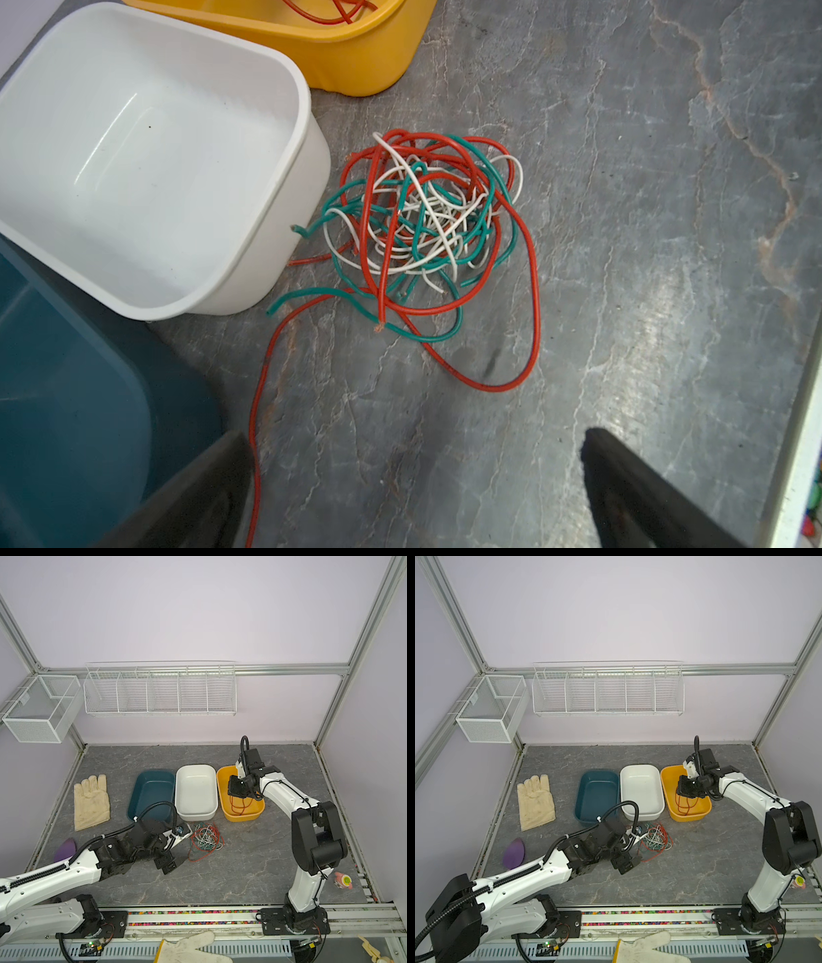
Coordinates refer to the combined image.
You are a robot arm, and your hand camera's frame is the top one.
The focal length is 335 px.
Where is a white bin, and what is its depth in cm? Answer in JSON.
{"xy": [302, 102], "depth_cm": 18.6}
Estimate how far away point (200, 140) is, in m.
0.28
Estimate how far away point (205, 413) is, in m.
0.20
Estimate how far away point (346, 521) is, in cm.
18.8
